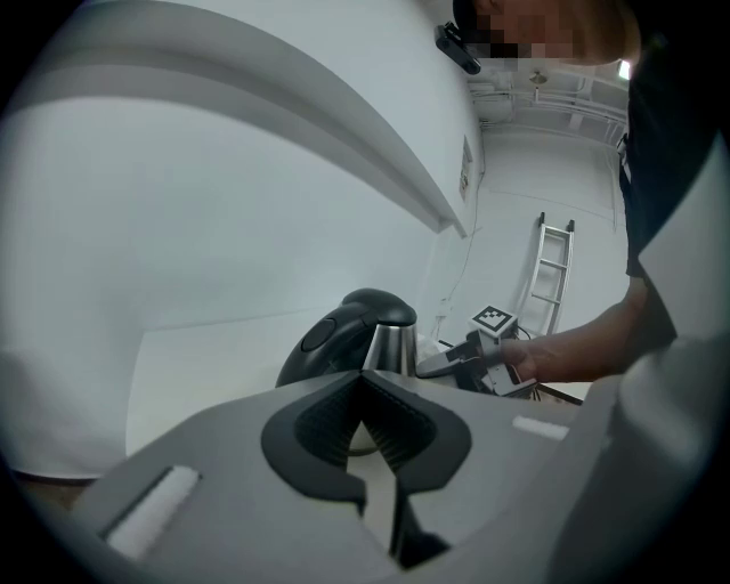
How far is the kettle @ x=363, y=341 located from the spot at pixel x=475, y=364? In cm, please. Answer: approximately 20.0 centimetres
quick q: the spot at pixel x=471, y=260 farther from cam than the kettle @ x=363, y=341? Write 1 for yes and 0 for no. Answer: 1
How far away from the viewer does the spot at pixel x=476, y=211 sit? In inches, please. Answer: approximately 64.6 inches
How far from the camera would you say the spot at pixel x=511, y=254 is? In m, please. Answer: approximately 1.463 metres
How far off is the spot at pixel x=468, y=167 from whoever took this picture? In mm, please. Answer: approximately 1282 millimetres
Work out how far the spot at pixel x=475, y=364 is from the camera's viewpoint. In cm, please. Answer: approximately 22.6 centimetres
